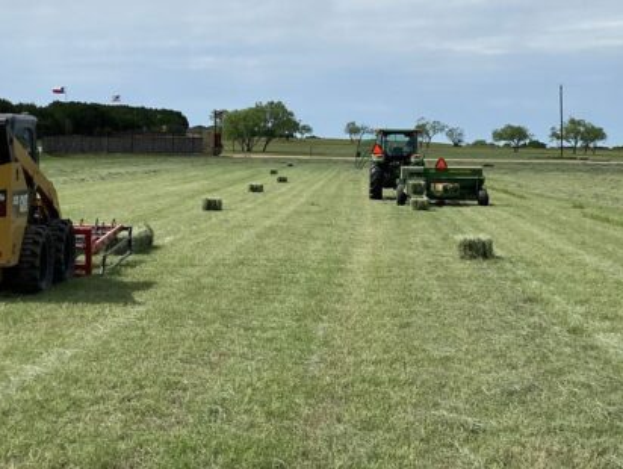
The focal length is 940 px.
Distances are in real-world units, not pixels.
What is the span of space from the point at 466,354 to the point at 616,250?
33.1 feet

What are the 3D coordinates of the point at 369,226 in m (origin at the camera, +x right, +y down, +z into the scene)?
(1.36, -0.20, 22.14)

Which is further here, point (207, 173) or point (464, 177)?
point (207, 173)

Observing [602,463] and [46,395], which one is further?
[46,395]

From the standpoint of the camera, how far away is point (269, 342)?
8820 mm

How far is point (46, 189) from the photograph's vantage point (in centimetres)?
1285

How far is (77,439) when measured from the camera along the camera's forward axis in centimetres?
576

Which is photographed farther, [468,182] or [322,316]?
[468,182]

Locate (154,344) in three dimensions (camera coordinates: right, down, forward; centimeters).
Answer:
(-143, 100, 863)

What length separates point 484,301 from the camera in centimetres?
1155

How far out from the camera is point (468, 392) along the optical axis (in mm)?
7193

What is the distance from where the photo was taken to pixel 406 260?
1556 centimetres

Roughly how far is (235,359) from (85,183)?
34636mm

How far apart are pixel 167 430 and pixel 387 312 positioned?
4.95 meters

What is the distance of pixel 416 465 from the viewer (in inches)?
217

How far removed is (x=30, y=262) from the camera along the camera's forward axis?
445 inches

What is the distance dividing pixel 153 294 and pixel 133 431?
18.8 ft

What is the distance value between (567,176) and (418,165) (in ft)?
115

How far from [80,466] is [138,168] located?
60.2m

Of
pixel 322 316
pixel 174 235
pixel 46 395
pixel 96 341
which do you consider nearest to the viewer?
pixel 46 395

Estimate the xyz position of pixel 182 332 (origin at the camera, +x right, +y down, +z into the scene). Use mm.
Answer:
(-1267, 955, 9228)

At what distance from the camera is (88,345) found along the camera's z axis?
8502 millimetres

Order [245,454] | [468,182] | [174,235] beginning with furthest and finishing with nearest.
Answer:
[468,182]
[174,235]
[245,454]
